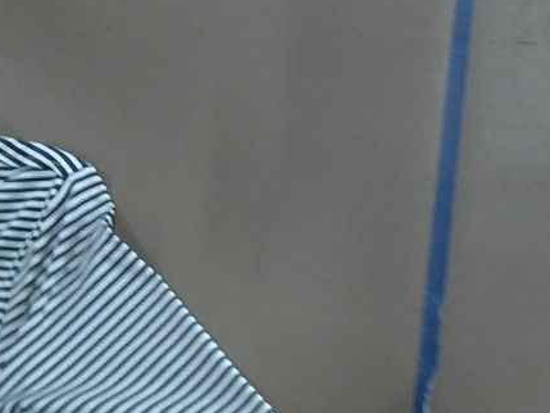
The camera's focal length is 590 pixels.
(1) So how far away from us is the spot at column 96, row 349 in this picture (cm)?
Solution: 32.4 cm.
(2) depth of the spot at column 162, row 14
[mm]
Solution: 376 mm.
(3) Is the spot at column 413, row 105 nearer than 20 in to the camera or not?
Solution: Yep.
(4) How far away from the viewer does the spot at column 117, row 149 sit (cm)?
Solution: 35.8 cm.
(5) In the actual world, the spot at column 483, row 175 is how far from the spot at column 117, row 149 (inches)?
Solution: 8.2 in.
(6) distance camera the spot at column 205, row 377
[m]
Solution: 0.306 m.
